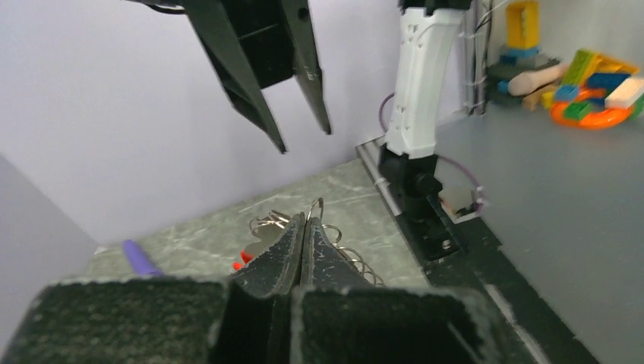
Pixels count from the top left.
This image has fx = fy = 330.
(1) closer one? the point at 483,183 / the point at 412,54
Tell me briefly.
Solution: The point at 412,54, it seems.
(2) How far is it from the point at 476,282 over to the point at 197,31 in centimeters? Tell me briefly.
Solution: 45.8 cm
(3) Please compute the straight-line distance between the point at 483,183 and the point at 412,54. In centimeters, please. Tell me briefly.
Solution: approx 30.7 cm
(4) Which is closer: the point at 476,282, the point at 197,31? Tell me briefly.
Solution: I'd say the point at 197,31.
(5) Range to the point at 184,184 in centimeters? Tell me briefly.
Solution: It's roughly 79.0 cm from the lens.
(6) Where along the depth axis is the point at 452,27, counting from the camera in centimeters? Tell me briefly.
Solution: Maybe 39.7 cm.
